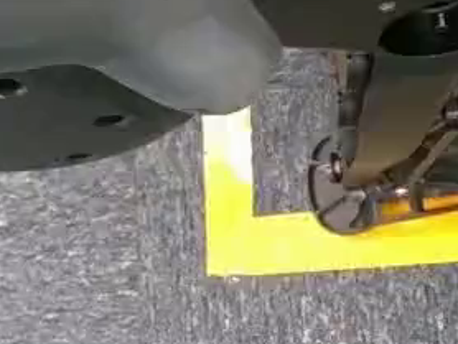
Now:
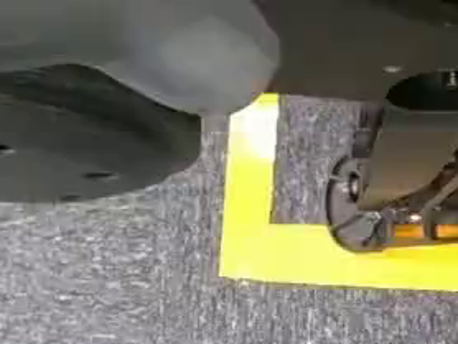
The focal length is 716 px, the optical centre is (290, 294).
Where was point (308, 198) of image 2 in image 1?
[290, 186]
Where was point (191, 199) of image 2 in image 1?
[172, 202]
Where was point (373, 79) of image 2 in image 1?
[365, 24]
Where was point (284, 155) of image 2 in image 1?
[261, 146]
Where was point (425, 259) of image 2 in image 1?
[414, 234]
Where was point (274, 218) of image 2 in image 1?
[257, 210]
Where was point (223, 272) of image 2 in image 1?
[211, 270]
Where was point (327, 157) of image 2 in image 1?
[304, 144]
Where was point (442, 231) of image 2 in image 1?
[428, 203]
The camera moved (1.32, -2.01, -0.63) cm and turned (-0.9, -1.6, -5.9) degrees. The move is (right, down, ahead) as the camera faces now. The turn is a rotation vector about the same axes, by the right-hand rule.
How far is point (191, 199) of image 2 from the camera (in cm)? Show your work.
Match in image 1: (172, 202)
Lens distortion: small
With the camera's turn undone = (172, 202) rotated by (0.9, 1.6, 5.9) degrees = (203, 180)
Shift in y = 180 - 199 = -19 px
Pixels from centre = 180 - 294 = -114 px
Depth = (focal length * move down - pixels from centre * move ahead) / shift = (716 * (-2.01) - (-114) * (-0.63)) / (-19) = (-1439.16 - 71.82) / (-19) = -1510.98 / (-19) = 79.5 cm
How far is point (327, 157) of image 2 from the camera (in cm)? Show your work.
Match in image 1: (304, 144)
Lens distortion: small
With the camera's turn undone = (304, 144) rotated by (0.9, 1.6, 5.9) degrees = (340, 135)
Shift in y = 135 - 157 = -22 px
Pixels from centre = 135 - 294 = -159 px
Depth = (focal length * move down - pixels from centre * move ahead) / shift = (716 * (-2.01) - (-159) * (-0.63)) / (-22) = (-1439.16 - 100.17) / (-22) = -1539.33 / (-22) = 70.0 cm
